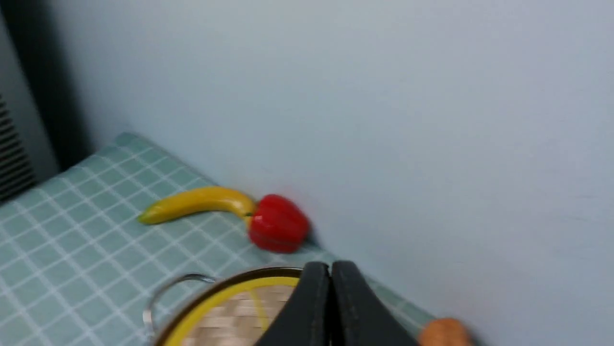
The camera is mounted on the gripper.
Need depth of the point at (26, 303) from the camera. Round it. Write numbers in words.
fifty-seven centimetres
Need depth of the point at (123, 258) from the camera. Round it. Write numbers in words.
sixty-four centimetres
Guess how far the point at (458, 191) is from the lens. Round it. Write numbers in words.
forty-three centimetres
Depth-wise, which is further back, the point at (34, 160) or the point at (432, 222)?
the point at (34, 160)
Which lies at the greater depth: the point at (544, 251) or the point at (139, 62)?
the point at (139, 62)
